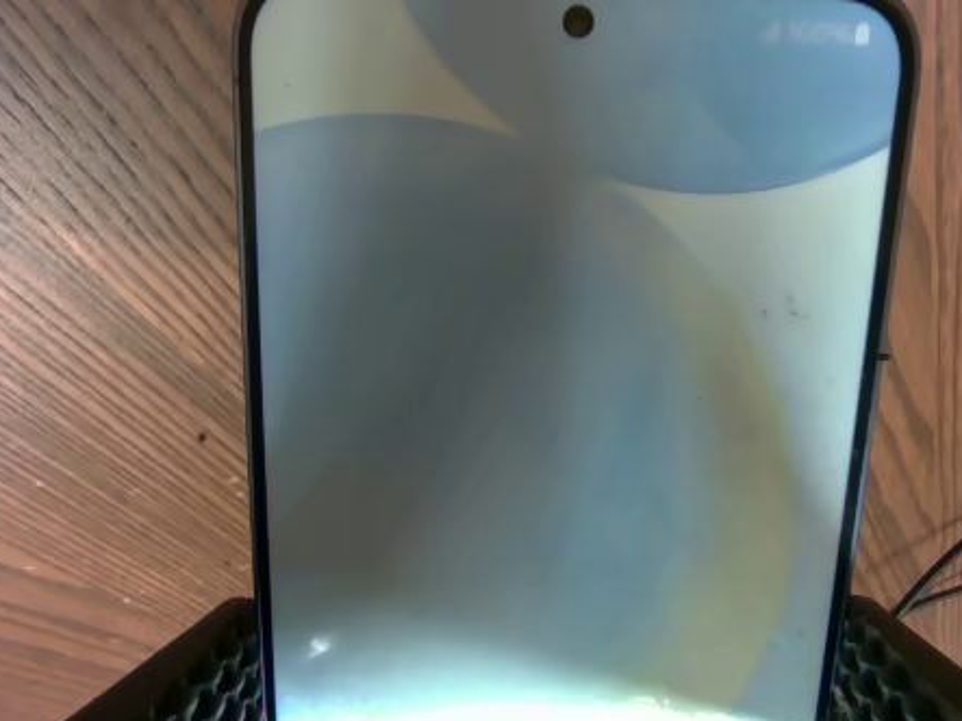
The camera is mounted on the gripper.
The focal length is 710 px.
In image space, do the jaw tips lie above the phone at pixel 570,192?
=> no
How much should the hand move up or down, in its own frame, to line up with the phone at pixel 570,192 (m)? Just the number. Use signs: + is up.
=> 0.058
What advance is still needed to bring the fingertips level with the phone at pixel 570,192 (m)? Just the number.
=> 0.005
